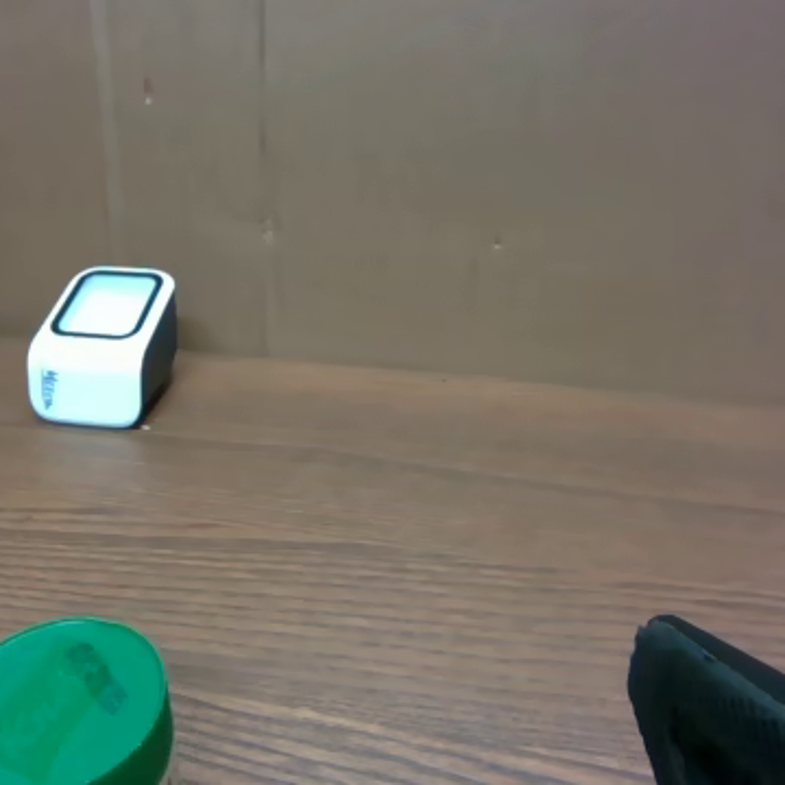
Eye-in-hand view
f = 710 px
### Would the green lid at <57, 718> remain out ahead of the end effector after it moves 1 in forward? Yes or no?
Yes.

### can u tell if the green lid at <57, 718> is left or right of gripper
Left.

